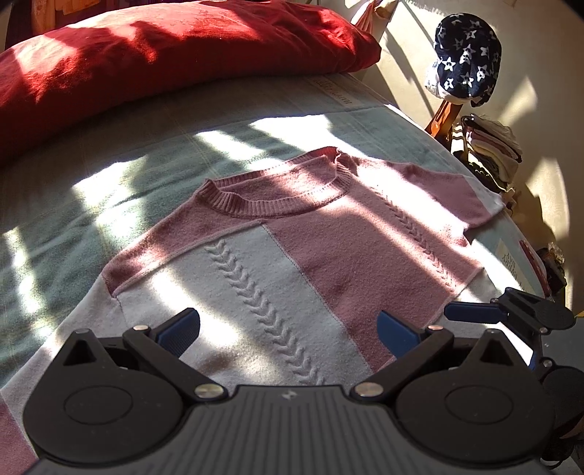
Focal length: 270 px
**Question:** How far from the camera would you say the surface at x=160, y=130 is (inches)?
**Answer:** 14.2 in.

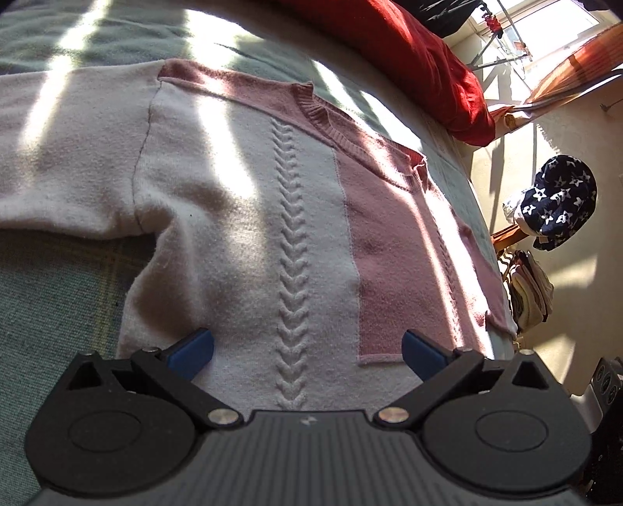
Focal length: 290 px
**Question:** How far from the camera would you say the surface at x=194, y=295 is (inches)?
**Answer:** 5.3 in.

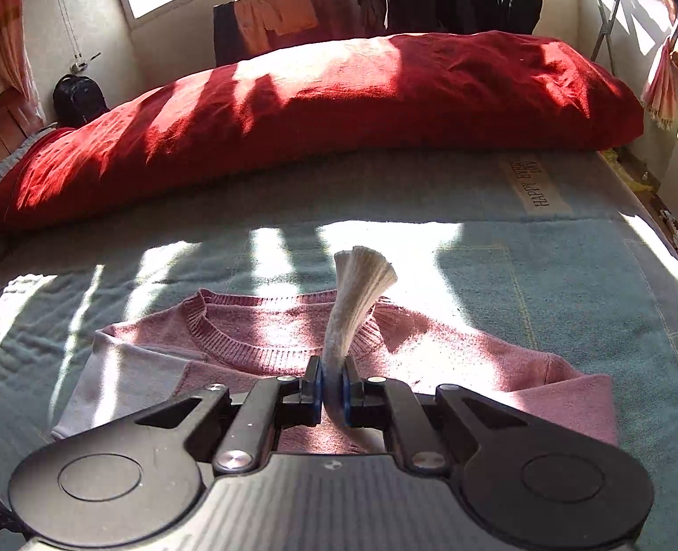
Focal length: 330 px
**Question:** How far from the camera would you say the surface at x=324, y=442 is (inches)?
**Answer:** 8.5 in.

